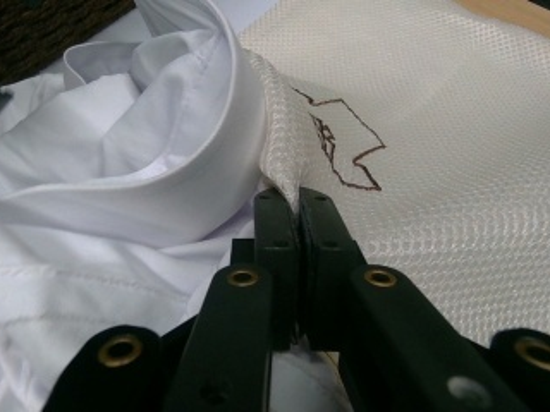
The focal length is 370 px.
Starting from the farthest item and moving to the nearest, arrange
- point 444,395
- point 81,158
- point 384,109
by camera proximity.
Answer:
point 384,109, point 81,158, point 444,395

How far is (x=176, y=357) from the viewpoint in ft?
0.201

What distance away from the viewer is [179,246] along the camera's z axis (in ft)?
0.518

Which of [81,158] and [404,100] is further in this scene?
[404,100]

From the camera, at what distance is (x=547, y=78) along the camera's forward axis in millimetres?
273

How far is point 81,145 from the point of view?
134 mm

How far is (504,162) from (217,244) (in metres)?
0.187

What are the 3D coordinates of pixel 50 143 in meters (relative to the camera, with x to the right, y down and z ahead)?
(-0.083, -0.023, 0.134)

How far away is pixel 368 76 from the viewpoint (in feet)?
0.900

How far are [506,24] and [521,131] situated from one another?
98 millimetres

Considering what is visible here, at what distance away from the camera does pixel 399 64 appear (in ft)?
0.921

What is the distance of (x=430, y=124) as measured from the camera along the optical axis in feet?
0.842

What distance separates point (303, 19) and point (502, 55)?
152mm

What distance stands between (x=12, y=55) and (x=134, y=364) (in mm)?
280

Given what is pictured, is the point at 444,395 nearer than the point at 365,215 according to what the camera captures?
Yes

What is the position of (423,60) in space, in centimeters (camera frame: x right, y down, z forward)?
(11.1, -10.9, 28.4)

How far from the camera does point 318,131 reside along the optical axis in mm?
245
